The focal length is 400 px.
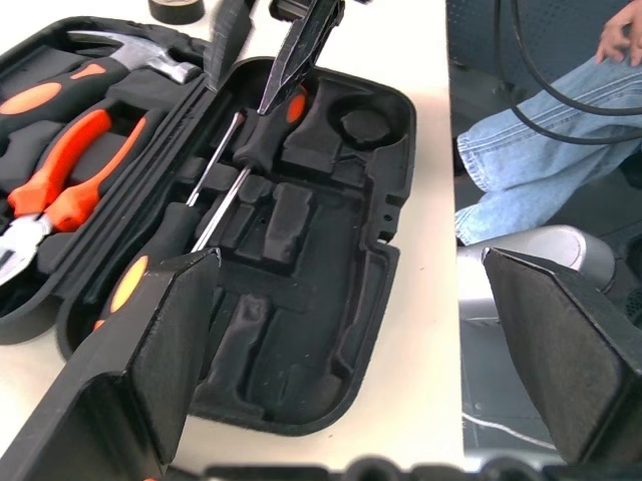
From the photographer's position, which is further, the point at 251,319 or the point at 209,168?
the point at 209,168

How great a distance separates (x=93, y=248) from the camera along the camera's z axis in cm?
19.5

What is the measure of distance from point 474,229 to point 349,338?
0.743 metres

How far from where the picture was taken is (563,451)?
0.069m

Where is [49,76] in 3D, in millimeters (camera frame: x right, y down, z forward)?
(-187, -115, 269)

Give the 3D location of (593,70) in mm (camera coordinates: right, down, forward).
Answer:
(471, -299, 679)

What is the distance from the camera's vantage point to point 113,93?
266 mm

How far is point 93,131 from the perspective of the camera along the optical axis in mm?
246

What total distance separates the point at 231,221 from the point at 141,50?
0.571ft

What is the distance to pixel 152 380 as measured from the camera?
6.4 cm

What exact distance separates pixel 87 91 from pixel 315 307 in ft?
0.687

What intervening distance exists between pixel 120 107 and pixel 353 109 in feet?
0.527

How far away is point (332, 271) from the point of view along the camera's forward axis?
224 millimetres

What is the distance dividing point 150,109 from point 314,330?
0.595 ft

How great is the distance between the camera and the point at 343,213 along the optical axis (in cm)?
24.7

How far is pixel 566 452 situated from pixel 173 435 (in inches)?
2.75

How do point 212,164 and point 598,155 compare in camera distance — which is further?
point 598,155

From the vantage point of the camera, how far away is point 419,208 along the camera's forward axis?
0.266m

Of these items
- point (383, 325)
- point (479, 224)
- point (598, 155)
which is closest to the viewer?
point (383, 325)

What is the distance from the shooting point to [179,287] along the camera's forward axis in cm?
7.5

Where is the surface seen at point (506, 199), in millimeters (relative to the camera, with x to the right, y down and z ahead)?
(381, -89, 815)

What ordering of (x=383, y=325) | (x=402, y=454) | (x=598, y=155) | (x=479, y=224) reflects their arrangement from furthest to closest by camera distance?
(x=479, y=224) → (x=598, y=155) → (x=383, y=325) → (x=402, y=454)

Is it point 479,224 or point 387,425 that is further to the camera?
point 479,224
